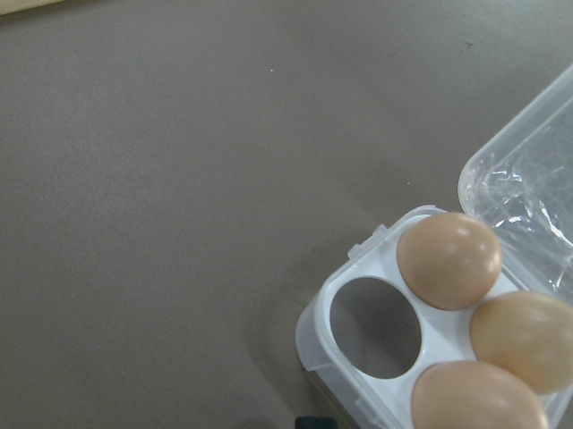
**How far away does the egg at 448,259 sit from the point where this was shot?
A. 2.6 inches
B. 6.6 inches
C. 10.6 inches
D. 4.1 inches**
B

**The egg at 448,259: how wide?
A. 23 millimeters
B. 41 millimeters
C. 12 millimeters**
B

